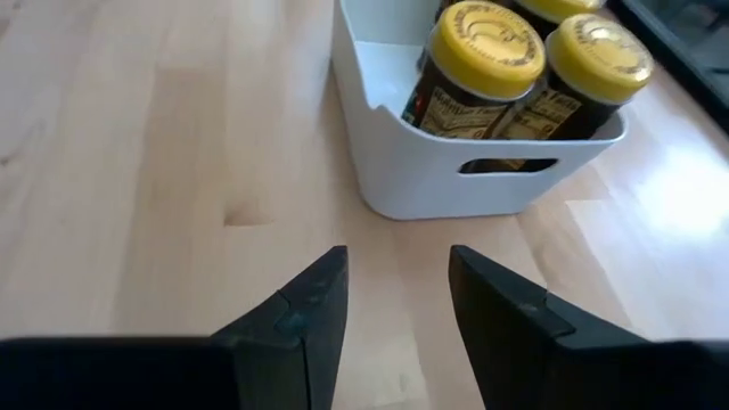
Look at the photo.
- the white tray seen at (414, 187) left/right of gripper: right
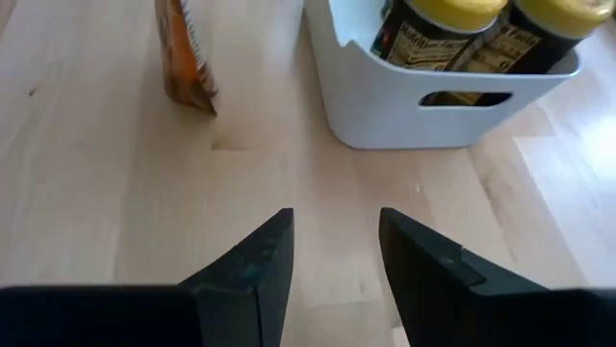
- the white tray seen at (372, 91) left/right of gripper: right
